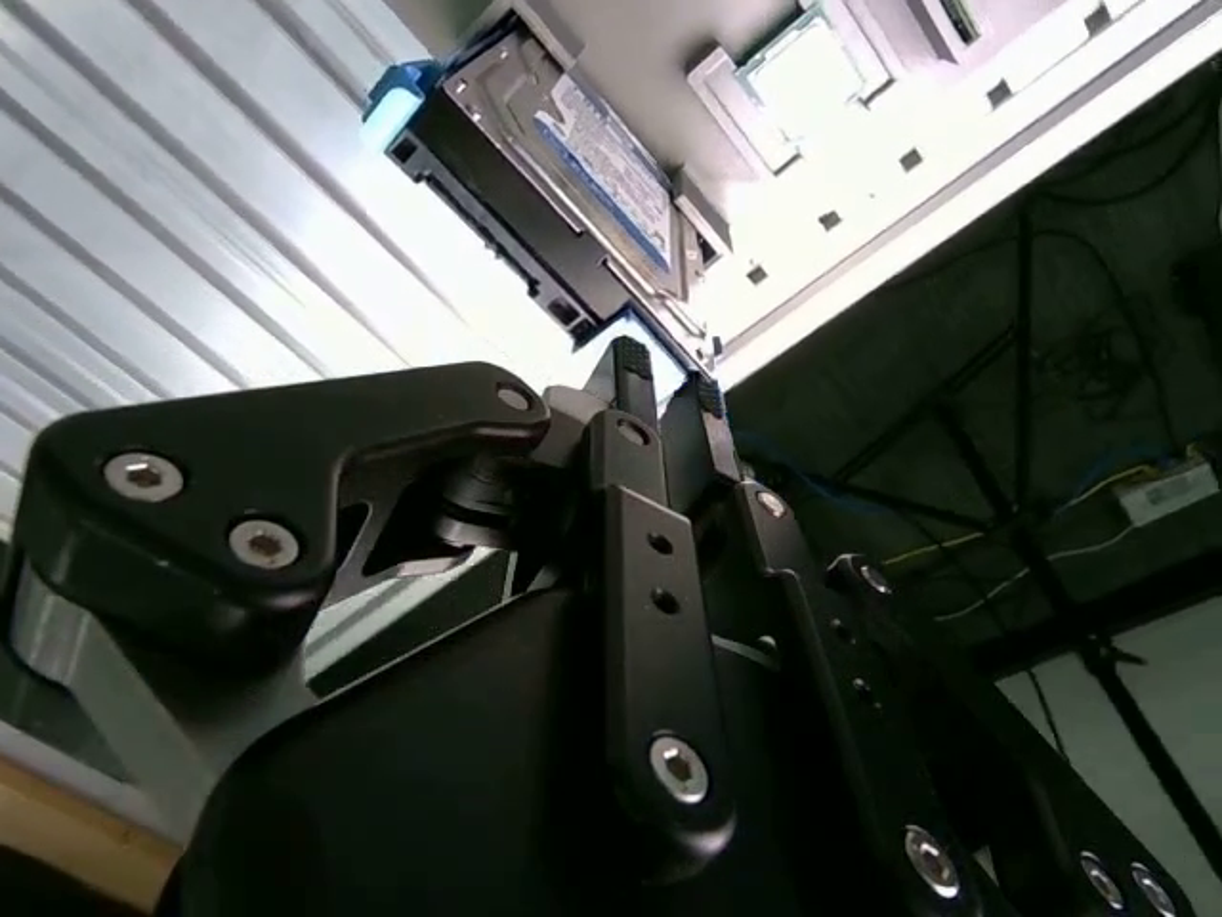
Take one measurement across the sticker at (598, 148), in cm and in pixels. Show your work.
Real size ≈ 5.8 cm
Opposite edges: (552, 96), (671, 230)
Apparent size = sqrt((671 - 552)^2 + (230 - 96)^2) = 179 px
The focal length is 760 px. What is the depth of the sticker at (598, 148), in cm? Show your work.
Distance from the camera = focal length * real size / apparent size = 760 * 5.8 / 179 = 24.6 cm
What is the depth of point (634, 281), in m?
0.198
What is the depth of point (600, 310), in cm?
19.8
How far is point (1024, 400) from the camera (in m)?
1.181
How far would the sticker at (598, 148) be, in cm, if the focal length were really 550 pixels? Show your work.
Distance from the camera = focal length * real size / apparent size = 550 * 5.8 / 179 = 17.8 cm
